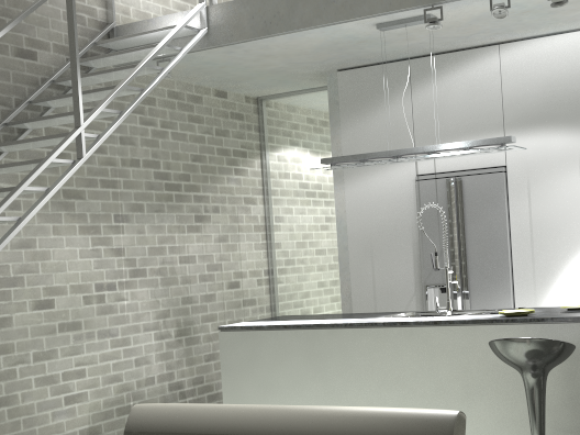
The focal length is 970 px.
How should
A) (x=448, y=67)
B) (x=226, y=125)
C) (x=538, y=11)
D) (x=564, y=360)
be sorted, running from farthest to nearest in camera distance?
1. (x=226, y=125)
2. (x=448, y=67)
3. (x=538, y=11)
4. (x=564, y=360)

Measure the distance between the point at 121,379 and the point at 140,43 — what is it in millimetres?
2564

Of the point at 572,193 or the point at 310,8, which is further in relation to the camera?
the point at 572,193

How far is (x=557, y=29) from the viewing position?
24.2ft

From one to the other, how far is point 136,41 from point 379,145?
2.18 meters

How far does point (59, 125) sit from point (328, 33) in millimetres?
2050

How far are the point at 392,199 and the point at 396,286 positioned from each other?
725 millimetres

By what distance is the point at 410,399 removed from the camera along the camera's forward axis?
6.00m

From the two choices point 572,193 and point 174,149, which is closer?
point 572,193

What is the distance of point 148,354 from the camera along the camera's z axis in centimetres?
778

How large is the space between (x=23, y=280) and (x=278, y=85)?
3.30m

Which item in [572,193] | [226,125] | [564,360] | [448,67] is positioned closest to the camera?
[564,360]

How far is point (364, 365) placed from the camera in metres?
6.16

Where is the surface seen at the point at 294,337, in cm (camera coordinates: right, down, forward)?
(3, 80, 641)

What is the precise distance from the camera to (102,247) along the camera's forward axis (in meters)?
7.41

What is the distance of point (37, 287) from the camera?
679 centimetres

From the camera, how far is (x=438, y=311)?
6.25m

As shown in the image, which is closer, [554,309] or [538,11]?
[554,309]

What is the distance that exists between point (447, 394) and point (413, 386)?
0.74 ft

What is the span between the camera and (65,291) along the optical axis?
702 cm

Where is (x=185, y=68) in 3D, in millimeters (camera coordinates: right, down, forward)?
(-845, -1196, 7960)

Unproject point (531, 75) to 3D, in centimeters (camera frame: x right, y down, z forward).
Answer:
(186, -109, 757)

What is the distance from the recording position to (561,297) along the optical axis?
7.43 metres
